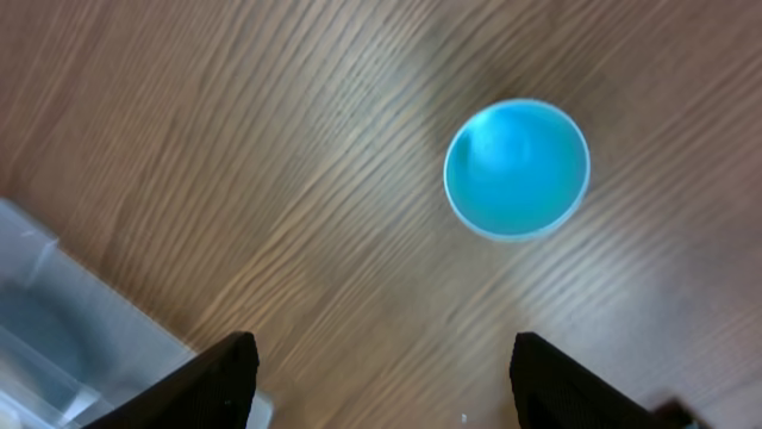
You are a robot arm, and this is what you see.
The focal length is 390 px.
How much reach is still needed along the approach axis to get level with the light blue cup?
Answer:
189 mm
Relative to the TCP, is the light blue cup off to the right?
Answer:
yep
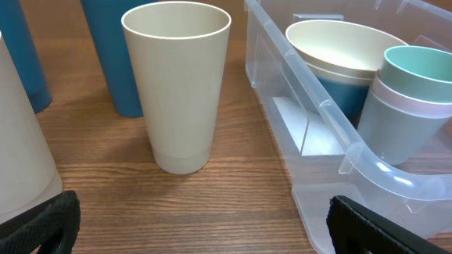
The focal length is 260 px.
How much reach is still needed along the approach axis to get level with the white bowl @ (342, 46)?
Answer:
354 mm
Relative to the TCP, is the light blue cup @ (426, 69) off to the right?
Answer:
yep
